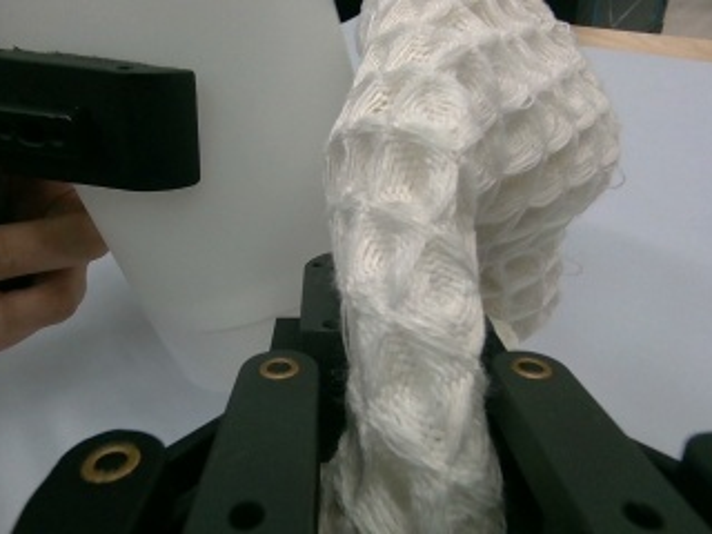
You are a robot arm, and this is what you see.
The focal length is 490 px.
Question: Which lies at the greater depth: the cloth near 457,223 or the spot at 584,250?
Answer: The spot at 584,250

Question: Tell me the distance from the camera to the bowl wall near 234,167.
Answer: 11.4 centimetres

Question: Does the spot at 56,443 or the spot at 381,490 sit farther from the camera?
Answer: The spot at 56,443

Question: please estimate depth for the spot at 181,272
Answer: 12.8 centimetres

